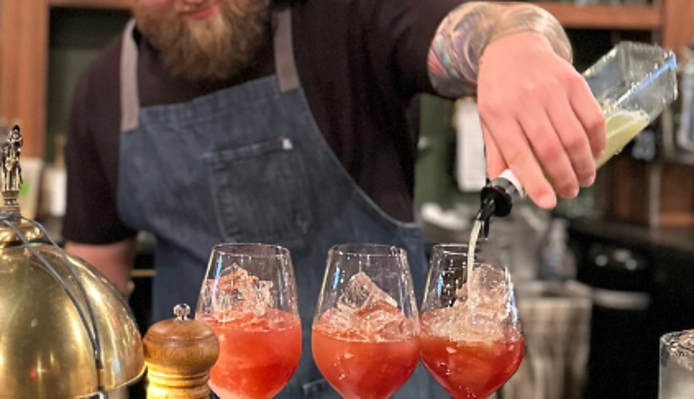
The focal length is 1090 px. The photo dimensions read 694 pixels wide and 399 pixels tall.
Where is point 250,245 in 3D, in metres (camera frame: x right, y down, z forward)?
(-0.10, 0.05, 1.09)

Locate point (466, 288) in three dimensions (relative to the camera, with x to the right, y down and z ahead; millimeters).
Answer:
(123, 92, 1135)

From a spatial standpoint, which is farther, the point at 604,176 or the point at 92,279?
the point at 604,176

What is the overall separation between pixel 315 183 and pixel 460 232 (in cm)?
149

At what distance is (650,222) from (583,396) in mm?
683

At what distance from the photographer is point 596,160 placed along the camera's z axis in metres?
1.11

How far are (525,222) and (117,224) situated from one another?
5.85ft

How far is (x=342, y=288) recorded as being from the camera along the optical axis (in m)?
1.12

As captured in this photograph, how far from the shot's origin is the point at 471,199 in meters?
3.68

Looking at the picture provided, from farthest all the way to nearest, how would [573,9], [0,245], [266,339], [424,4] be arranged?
[573,9] > [424,4] > [266,339] > [0,245]

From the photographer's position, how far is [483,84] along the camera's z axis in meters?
1.14

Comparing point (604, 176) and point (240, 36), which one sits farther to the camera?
point (604, 176)

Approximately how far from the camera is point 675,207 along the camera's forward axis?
3475 millimetres

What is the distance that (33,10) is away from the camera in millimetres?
3052

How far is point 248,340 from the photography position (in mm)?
1064

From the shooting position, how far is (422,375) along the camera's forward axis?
1.82m

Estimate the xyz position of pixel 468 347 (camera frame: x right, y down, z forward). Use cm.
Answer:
(12, 15, 112)

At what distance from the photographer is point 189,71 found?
1.80 m

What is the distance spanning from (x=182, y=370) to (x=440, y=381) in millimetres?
433

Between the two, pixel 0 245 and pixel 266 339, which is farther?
pixel 266 339

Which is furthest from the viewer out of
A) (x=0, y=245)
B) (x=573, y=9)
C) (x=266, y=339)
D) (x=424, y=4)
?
(x=573, y=9)

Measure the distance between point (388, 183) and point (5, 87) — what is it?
1.63 metres

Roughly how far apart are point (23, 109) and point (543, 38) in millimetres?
2176
